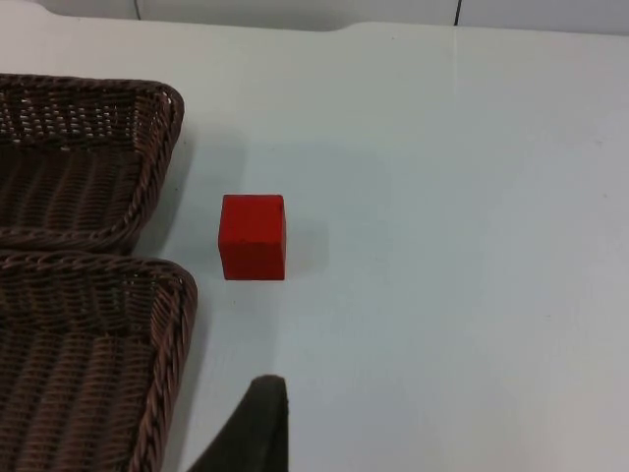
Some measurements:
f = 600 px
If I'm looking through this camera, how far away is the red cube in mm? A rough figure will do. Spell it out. Four hundred forty-seven millimetres.
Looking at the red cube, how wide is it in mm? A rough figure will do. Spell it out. Fifty millimetres.
